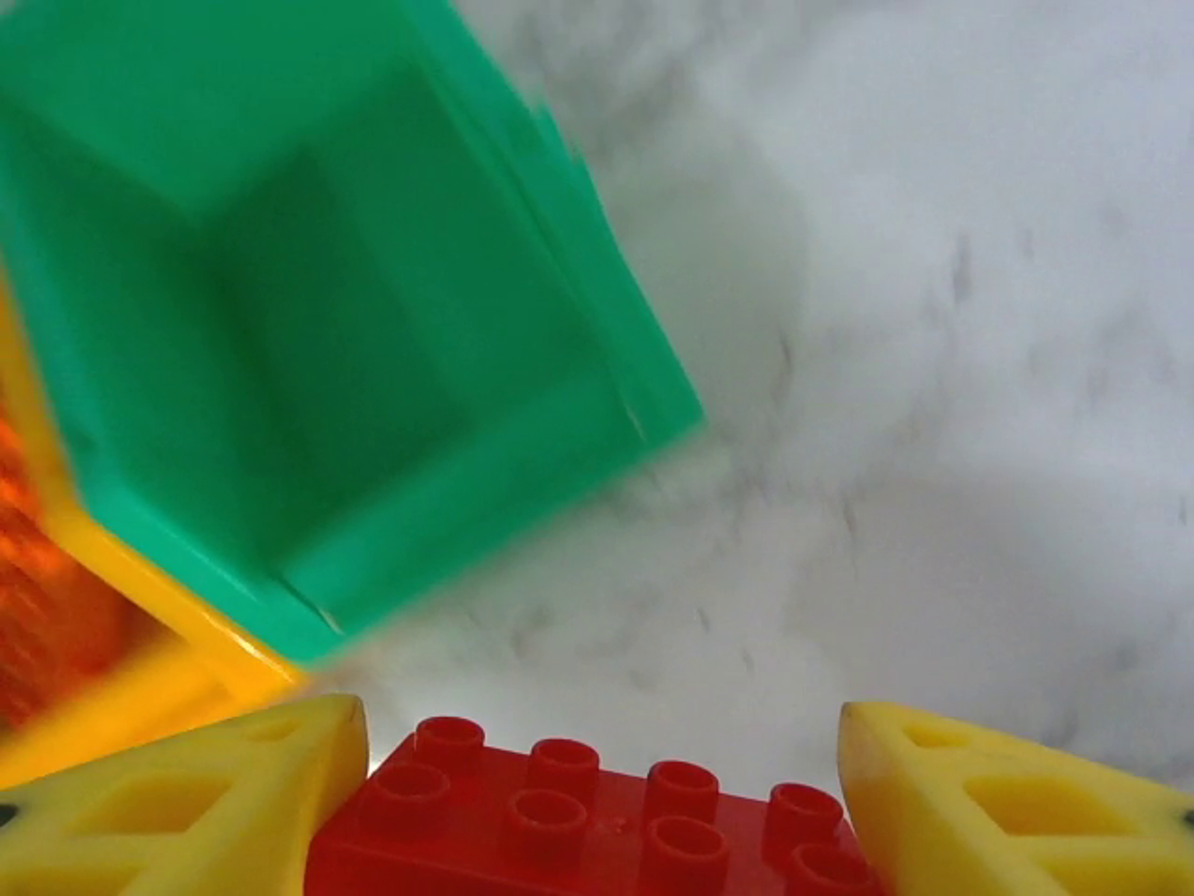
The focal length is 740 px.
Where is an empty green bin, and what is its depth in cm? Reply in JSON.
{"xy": [375, 318], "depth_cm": 23.3}
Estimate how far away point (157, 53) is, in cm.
20.5
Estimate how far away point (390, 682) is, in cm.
21.2
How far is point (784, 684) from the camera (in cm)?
18.7
